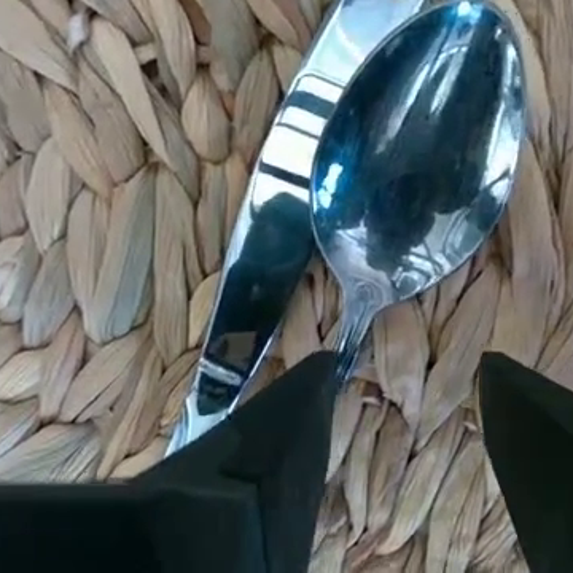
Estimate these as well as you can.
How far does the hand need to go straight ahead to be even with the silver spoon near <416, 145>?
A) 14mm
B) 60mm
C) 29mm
A
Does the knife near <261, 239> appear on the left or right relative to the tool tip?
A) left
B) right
A
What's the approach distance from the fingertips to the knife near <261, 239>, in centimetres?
1.7cm
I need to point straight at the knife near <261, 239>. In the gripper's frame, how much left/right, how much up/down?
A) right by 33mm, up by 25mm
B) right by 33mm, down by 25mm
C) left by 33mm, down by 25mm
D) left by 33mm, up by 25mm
D
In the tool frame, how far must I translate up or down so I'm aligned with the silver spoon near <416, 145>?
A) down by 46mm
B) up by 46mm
B
